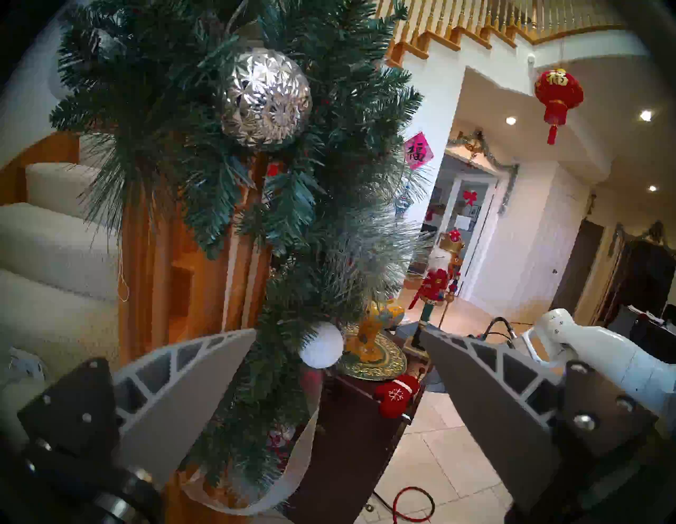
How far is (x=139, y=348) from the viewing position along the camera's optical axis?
1.292ft

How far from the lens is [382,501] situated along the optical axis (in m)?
0.878

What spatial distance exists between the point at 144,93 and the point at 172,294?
0.262 metres

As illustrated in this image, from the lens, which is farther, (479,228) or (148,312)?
(479,228)

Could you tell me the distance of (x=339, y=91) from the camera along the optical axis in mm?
247

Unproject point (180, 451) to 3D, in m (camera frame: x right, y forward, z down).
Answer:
(-0.045, 0.062, 0.054)

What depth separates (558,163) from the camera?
2973 millimetres

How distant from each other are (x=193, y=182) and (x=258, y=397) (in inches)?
9.95

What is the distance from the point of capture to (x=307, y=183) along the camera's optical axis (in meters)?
0.252

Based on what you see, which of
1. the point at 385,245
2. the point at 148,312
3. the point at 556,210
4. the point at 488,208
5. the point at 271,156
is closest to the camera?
the point at 271,156

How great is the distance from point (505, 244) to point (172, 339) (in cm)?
424.1

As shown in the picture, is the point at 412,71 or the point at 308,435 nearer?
the point at 308,435

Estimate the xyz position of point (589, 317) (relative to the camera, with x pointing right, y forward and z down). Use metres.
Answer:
(4.385, 3.697, 0.941)

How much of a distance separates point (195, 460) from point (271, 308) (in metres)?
0.275

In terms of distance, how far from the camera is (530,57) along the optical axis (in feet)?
5.933

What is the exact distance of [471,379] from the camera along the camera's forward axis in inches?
2.97

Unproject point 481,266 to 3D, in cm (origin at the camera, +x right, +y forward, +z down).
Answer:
(227.8, 390.1, 5.4)

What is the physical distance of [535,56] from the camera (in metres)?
1.768

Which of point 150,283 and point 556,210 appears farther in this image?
point 556,210

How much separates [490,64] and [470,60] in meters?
0.211

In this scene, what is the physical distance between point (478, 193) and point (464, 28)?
2716 millimetres

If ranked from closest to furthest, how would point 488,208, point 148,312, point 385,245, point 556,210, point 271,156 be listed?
1. point 271,156
2. point 385,245
3. point 148,312
4. point 556,210
5. point 488,208

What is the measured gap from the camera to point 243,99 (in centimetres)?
15.8
